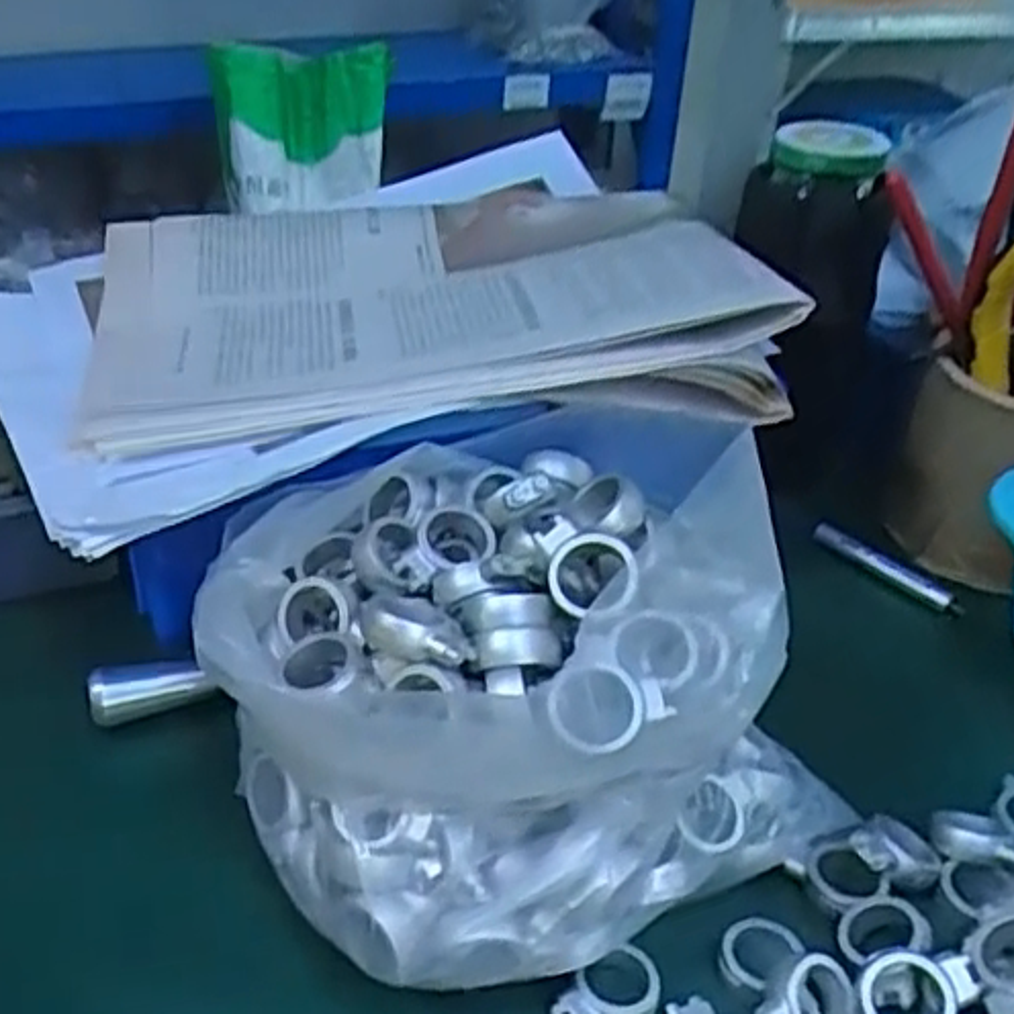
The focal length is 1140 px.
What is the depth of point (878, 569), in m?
0.50
